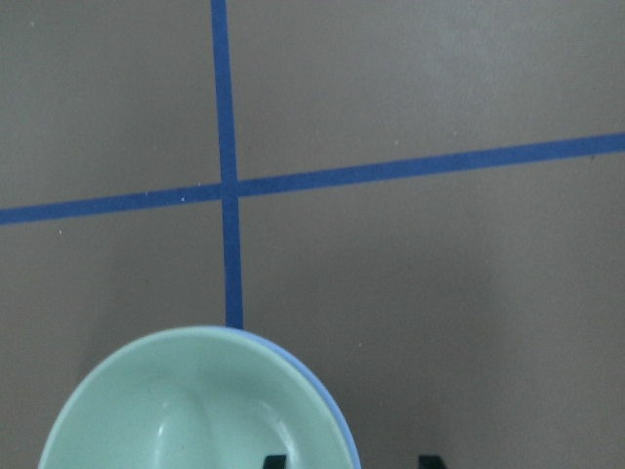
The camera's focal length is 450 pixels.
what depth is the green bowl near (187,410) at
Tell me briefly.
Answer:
Estimated at 22.7 cm.
